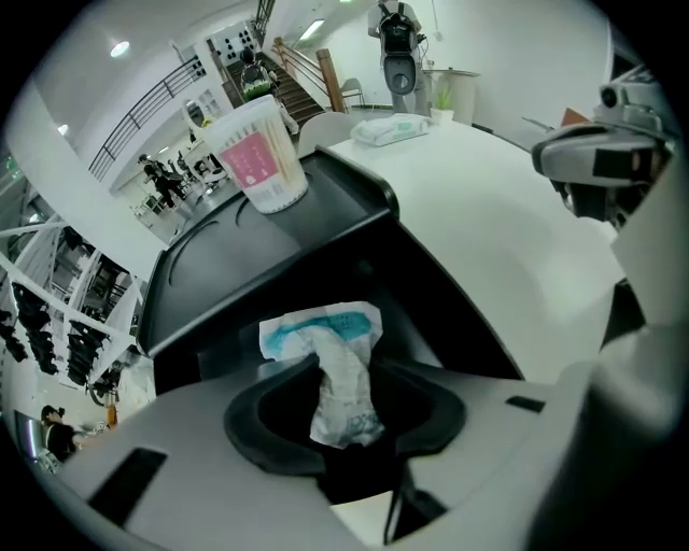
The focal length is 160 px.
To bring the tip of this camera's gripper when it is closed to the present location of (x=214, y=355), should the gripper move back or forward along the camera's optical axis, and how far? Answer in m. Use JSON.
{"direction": "forward", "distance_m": 0.032}

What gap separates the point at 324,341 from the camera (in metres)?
0.100

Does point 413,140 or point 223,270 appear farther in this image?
point 413,140

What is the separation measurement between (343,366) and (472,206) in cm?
24.0

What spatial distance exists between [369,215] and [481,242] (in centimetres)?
14.6

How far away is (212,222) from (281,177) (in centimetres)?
10.8

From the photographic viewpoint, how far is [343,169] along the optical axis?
119mm

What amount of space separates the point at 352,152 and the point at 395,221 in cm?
31.7

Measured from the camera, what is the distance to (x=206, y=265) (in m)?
0.112

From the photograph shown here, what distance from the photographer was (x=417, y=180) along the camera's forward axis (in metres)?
0.217

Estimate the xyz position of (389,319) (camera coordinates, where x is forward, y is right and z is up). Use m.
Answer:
(0.131, 0.038, -0.037)

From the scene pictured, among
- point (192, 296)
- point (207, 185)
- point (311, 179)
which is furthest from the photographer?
point (207, 185)

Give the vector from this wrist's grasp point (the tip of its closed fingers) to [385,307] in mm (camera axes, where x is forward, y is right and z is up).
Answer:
(26, 28, 26)

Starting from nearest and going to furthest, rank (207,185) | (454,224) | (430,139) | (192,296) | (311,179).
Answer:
1. (192,296)
2. (311,179)
3. (454,224)
4. (430,139)
5. (207,185)

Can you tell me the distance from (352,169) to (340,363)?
0.134 m

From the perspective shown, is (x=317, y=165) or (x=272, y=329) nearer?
(x=272, y=329)

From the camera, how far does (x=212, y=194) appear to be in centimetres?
210.9

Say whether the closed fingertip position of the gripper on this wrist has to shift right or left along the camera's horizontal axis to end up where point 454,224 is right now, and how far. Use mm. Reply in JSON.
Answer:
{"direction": "right", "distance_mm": 122}

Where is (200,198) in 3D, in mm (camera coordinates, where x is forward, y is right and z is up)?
(2201, -2567, 1386)

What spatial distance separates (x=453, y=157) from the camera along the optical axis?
23.9 cm

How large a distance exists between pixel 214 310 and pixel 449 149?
0.458 meters

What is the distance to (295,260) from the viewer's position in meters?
0.091

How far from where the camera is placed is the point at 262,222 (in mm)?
118

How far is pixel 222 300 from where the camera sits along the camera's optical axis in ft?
0.292

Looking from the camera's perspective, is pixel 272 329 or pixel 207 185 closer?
pixel 272 329

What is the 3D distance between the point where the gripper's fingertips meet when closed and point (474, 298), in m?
0.113

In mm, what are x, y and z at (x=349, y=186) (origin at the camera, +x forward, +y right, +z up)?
(112, 4, 66)
